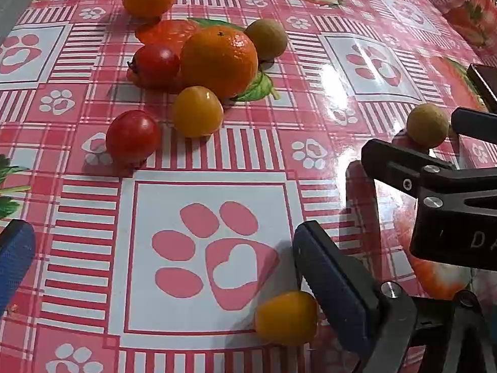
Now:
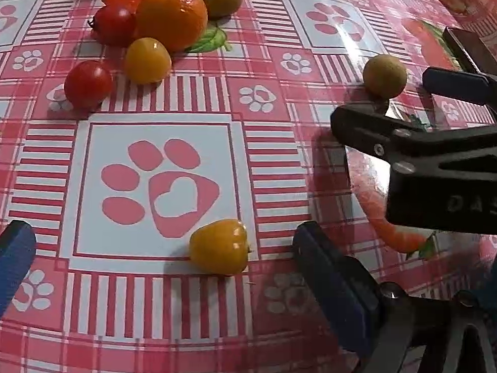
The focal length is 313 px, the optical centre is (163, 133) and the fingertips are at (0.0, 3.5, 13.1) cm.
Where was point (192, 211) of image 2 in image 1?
[252, 281]
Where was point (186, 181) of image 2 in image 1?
[245, 249]
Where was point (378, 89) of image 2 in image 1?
[423, 140]
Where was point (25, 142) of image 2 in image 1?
[59, 201]
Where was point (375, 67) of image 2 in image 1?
[418, 117]
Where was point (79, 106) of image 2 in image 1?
[122, 161]
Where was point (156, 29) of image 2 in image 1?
[205, 75]
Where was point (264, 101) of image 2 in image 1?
[316, 157]
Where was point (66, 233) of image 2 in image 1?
[115, 307]
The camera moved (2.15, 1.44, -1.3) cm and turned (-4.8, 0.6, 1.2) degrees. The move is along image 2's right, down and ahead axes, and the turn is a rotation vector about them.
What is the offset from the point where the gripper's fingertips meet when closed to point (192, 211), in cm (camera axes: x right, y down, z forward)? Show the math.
Match in image 1: (252, 281)
Lens distortion: too large to triangulate
Depth ≈ 12.1 cm
Right of the camera = (x - centre x) · depth / focal length = (192 - 163) · 12.1 / 313 = 1.1 cm
Down from the camera = (y - centre y) · depth / focal length = (211 - 133) · 12.1 / 313 = 3.0 cm
Offset = (right, down, depth) - fingertips = (1.1, 3.0, 12.1) - (0.0, 3.5, 13.1) = (1.1, -0.5, -1.0) cm
Would the fingertips close on that exact spot? yes
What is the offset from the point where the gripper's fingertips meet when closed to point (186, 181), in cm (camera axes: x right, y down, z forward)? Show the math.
Match in image 1: (245, 249)
Lens distortion: too large to triangulate
Depth ≈ 12.8 cm
Right of the camera = (x - centre x) · depth / focal length = (186 - 163) · 12.8 / 313 = 0.9 cm
Down from the camera = (y - centre y) · depth / focal length = (181 - 133) · 12.8 / 313 = 2.0 cm
Offset = (right, down, depth) - fingertips = (0.9, 2.0, 12.8) - (0.0, 3.5, 13.1) = (0.9, -1.5, -0.3) cm
Would the fingertips close on that exact spot? maybe
